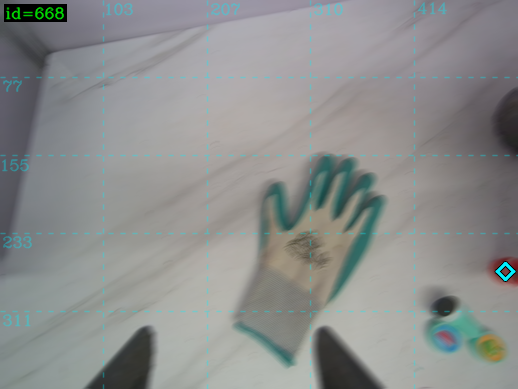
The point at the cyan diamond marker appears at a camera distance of 24.4 centimetres.
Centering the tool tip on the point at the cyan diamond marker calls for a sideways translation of 27.9 centimetres to the right.
